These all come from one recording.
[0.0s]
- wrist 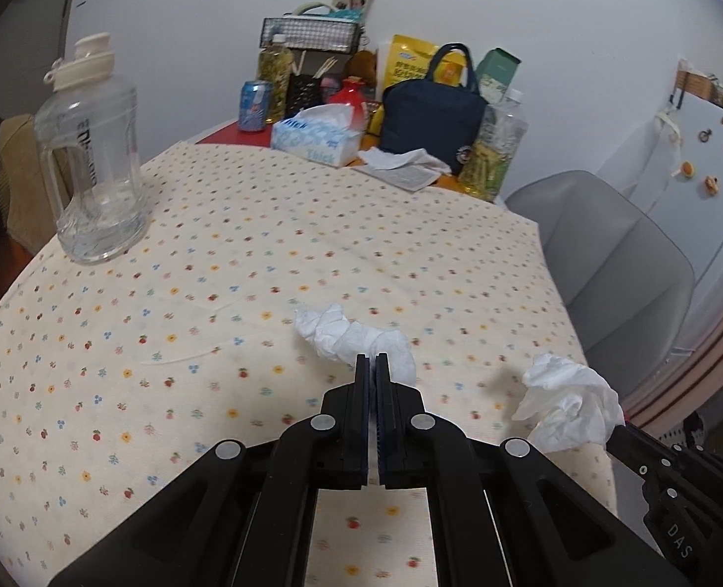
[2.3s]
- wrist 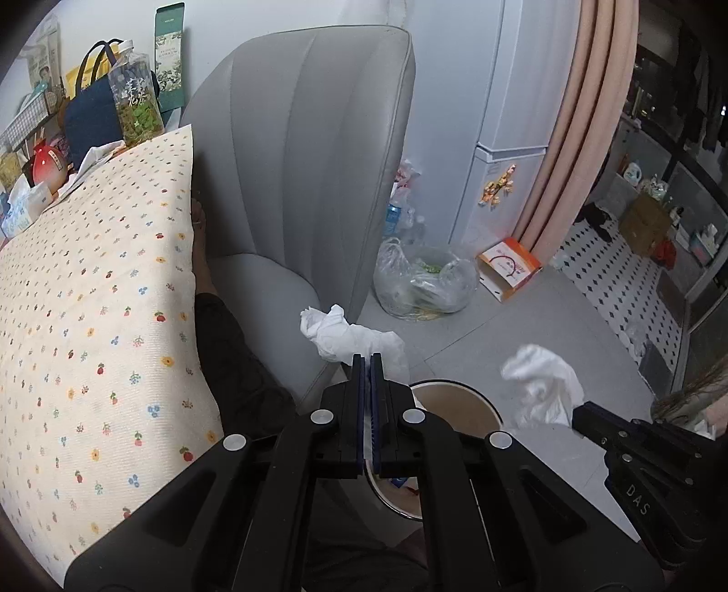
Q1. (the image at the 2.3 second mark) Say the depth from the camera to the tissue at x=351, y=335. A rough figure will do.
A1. 145 mm.

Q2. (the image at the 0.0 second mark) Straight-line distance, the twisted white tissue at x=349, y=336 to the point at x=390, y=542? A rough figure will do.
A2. 131 mm.

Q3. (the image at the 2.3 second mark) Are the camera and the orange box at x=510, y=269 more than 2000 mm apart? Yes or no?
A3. No.

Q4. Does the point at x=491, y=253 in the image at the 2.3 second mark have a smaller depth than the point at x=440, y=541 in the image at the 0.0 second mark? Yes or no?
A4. No.

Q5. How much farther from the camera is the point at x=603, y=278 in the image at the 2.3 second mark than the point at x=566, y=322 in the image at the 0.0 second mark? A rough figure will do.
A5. 891 mm.

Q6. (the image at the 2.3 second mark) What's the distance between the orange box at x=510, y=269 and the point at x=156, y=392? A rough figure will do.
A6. 1187 mm.

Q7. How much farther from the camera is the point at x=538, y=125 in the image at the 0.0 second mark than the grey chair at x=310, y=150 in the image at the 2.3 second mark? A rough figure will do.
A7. 390 mm.

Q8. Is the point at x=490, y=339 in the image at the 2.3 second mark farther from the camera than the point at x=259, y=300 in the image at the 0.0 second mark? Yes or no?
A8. Yes.

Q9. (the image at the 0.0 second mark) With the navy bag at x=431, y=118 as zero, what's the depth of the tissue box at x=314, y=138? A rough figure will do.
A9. -79 mm.

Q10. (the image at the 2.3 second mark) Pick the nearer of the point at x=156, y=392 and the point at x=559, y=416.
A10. The point at x=156, y=392.

